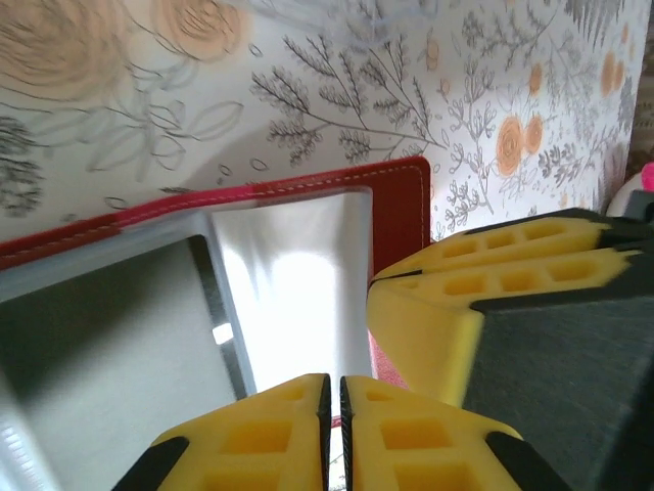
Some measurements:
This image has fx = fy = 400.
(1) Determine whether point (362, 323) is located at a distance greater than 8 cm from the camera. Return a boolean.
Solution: true
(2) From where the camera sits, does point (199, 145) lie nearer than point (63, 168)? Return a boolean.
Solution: false
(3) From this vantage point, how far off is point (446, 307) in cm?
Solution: 8.9 cm
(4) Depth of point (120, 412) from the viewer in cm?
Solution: 11.4 cm
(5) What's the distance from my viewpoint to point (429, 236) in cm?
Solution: 20.1 cm
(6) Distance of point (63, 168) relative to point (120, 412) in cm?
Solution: 7.0 cm
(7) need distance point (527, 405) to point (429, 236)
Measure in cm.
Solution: 12.2 cm
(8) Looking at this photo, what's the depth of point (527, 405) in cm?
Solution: 8.7 cm
